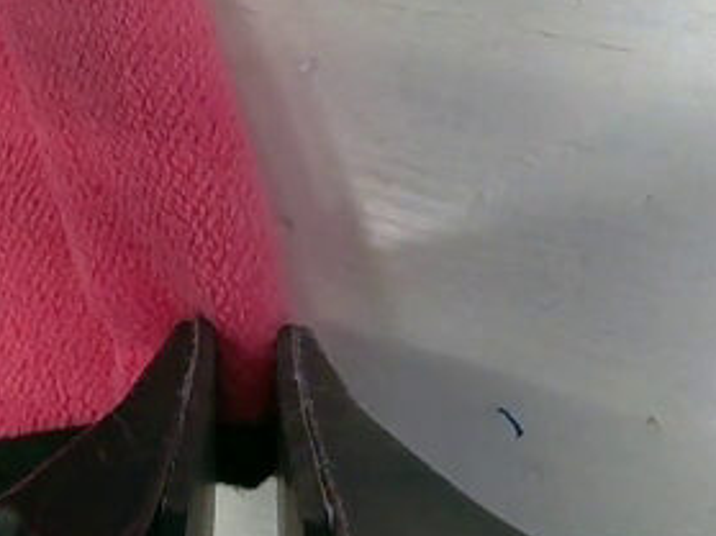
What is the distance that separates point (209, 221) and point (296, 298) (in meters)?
0.023

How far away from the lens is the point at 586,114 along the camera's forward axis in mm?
143

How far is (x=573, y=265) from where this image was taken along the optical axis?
14.7cm

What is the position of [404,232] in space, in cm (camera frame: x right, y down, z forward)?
(0.7, -0.6, 15.5)

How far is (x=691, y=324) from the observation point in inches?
5.65

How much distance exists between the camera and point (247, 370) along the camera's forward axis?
148 millimetres

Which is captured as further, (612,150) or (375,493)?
(612,150)

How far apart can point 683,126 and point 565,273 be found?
26 millimetres

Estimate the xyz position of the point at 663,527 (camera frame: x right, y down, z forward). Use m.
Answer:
(0.043, 0.037, 0.149)

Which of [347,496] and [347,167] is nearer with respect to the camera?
[347,496]

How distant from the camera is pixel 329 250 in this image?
0.524 feet

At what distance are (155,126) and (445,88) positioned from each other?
4.3 centimetres

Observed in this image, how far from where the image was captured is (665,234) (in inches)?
5.62

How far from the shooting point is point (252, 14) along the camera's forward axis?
15.8cm

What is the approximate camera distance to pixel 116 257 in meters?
0.150

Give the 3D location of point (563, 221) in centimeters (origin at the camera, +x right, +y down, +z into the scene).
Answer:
(2.9, -0.7, 14.7)

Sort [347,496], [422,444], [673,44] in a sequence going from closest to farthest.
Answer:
[347,496]
[673,44]
[422,444]

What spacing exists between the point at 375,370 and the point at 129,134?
0.053 meters

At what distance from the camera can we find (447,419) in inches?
6.20

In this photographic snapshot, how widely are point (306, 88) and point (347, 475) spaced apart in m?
0.079

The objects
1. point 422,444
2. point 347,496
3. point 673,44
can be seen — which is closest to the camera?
point 347,496

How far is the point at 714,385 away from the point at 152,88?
8.9 centimetres
